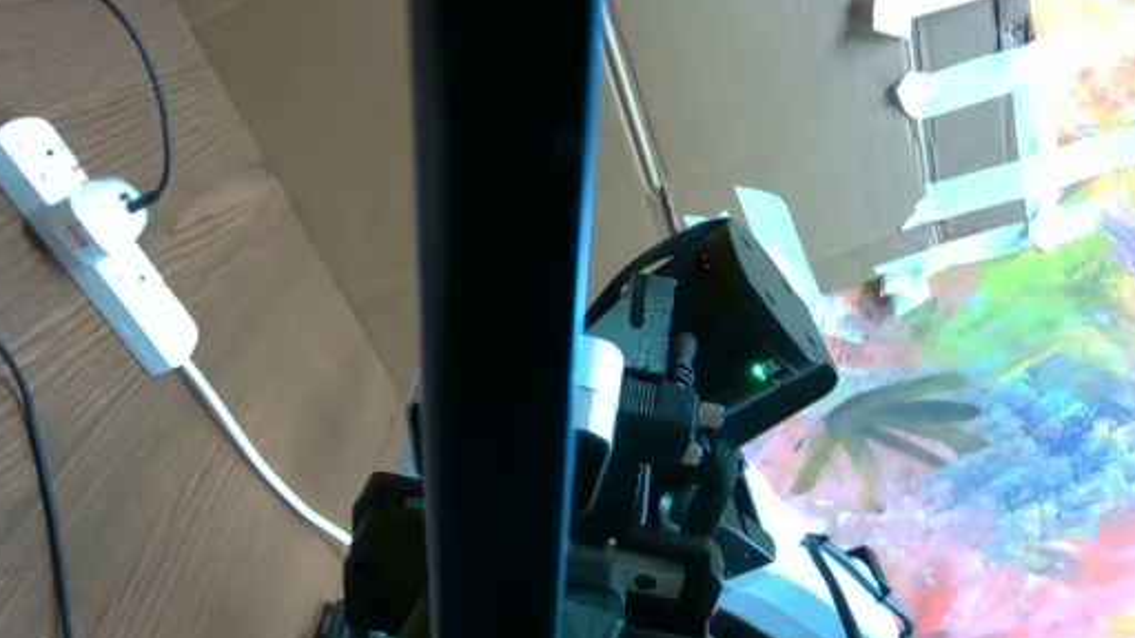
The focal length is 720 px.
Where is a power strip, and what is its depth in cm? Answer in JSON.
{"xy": [76, 211], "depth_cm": 49.4}
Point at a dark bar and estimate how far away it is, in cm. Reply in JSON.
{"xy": [504, 32], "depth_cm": 4.2}
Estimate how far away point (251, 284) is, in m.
0.76
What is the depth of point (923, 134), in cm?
84.3
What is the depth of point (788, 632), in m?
0.40
